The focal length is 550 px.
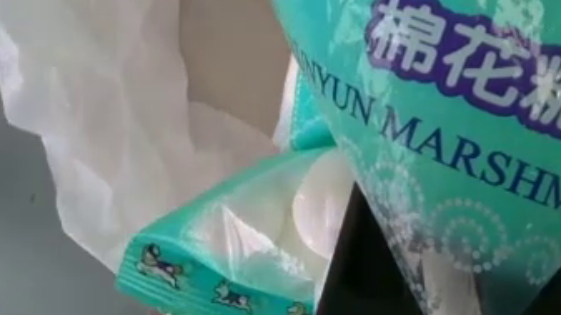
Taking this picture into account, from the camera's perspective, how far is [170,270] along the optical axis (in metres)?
0.127

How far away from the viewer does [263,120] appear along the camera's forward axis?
0.235m

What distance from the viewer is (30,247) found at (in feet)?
4.064

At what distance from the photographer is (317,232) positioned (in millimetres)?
108

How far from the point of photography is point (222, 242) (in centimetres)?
11.7

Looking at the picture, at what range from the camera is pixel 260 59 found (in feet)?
0.778

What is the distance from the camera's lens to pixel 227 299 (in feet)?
0.415

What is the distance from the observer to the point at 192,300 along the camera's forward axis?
0.128m
